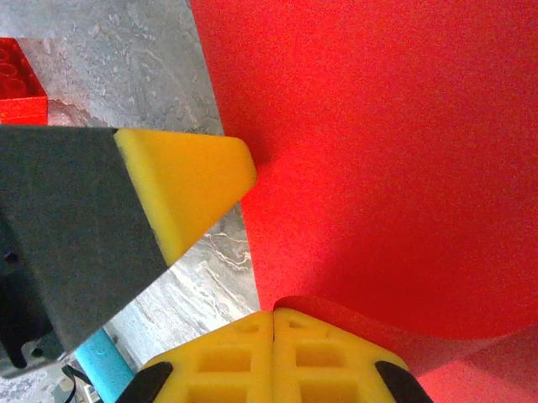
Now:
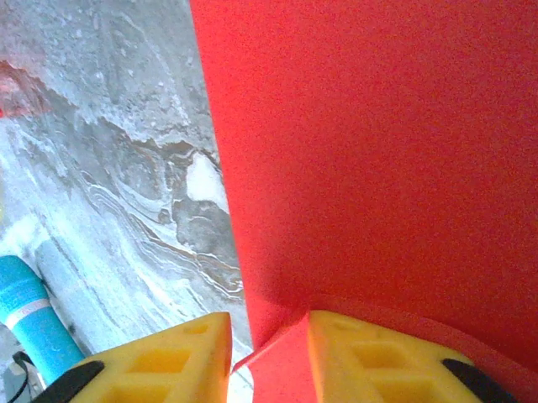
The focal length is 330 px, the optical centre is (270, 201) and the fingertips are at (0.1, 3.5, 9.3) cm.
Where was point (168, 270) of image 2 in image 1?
[191, 256]
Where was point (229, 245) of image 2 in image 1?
[234, 222]
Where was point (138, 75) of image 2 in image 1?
[159, 94]
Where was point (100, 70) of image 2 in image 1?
[131, 95]
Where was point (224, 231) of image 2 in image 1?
[230, 211]
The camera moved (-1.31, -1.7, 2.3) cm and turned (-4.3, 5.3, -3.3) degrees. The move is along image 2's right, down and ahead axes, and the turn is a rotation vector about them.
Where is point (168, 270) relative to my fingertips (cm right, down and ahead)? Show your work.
Same point in image 1: (191, 256)
Lens distortion: small
With the camera's turn undone = (191, 256) rotated by (4.3, -5.3, 3.3) degrees = (156, 226)
Parallax in y = 226 - 270 = -44 px
Pixels from centre = 226 - 201 = 25 px
Depth = (focal length · move down - pixels from centre · move ahead) / parallax = (330 · (-1.7) - 25 · 2.3) / (-44) = (-561 - 57.5) / (-44) = -618.5 / (-44) = 14.1 cm
Right of the camera = (x - centre x) · depth / focal length = (168 - 270) · 14.1 / 330 = -4.4 cm
Down from the camera = (y - centre y) · depth / focal length = (270 - 201) · 14.1 / 330 = 2.9 cm
From the fingertips = (right, down, depth) - fingertips = (-4.4, 2.9, 14.1) - (0.1, 3.5, 9.3) = (-4.5, -0.6, 4.8) cm
Between the fingers? no
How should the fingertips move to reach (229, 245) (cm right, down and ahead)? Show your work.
Same point in image 1: (234, 222)
Lens distortion: small
With the camera's turn undone = (234, 222) rotated by (4.3, -5.3, 3.3) degrees = (202, 194)
Parallax in y = 194 - 245 = -51 px
Pixels from centre = 194 - 201 = -7 px
Depth = (focal length · move down - pixels from centre · move ahead) / parallax = (330 · (-1.7) - (-7) · 2.3) / (-51) = (-561 - (-16.1)) / (-51) = -544.9 / (-51) = 10.7 cm
Right of the camera = (x - centre x) · depth / focal length = (229 - 270) · 10.7 / 330 = -1.3 cm
Down from the camera = (y - centre y) · depth / focal length = (245 - 201) · 10.7 / 330 = 1.4 cm
From the fingertips = (right, down, depth) - fingertips = (-1.3, 1.4, 10.7) - (0.1, 3.5, 9.3) = (-1.4, -2.1, 1.4) cm
Between the fingers? no
